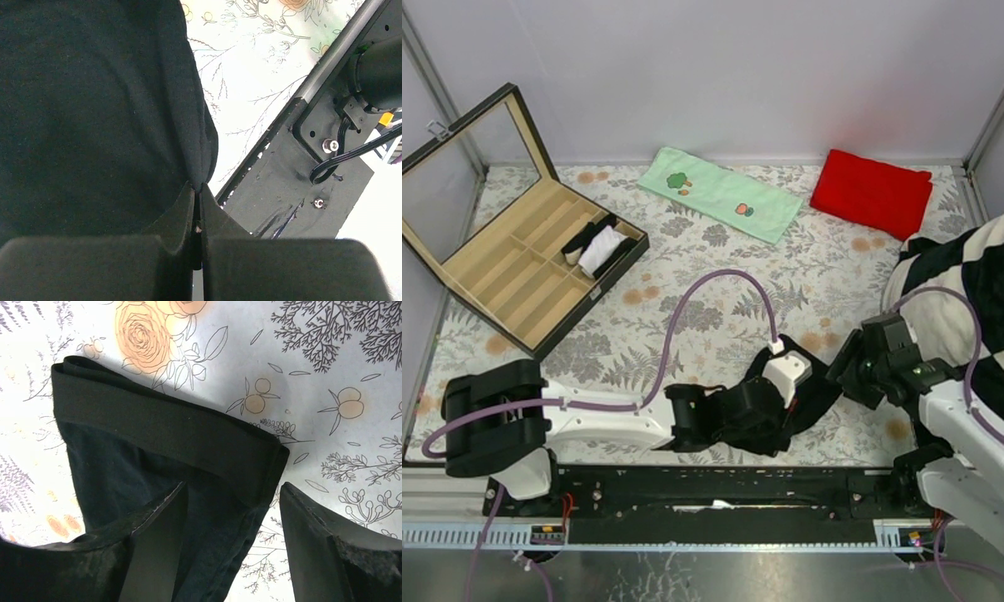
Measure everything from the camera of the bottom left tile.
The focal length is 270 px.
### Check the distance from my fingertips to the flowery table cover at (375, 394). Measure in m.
0.083 metres

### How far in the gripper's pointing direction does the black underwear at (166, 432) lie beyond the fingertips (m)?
0.040 metres

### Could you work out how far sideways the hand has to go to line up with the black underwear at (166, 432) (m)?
Left 0.042 metres

